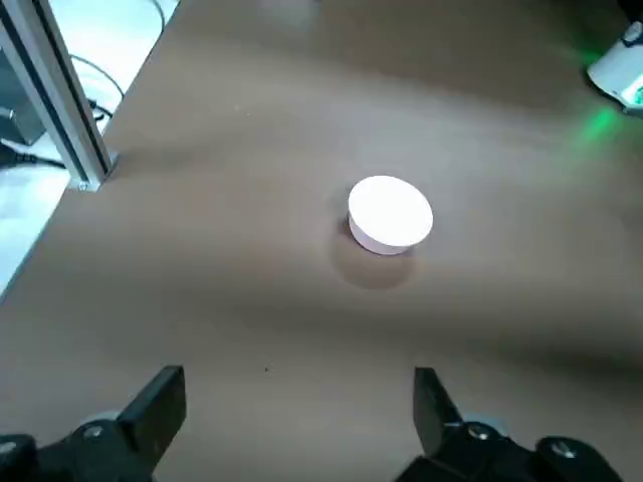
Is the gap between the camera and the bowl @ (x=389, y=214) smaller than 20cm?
no

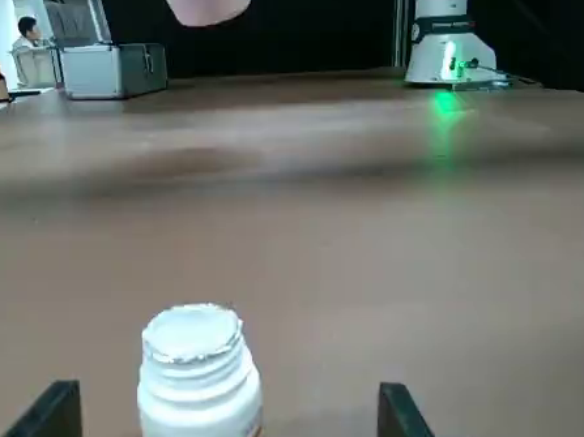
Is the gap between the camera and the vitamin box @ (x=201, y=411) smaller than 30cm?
yes

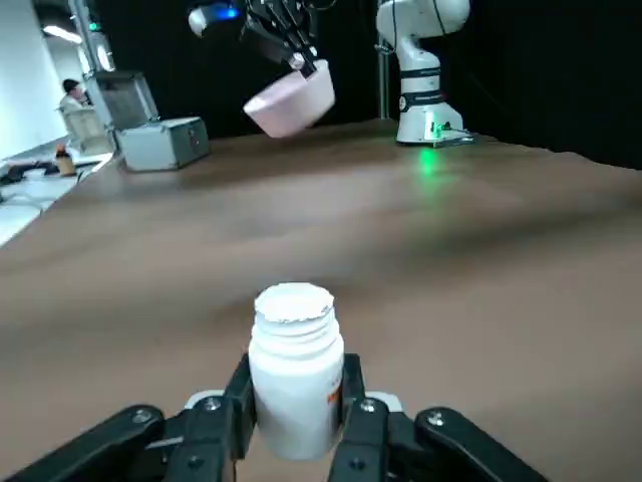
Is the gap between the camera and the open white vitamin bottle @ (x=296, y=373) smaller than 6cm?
no

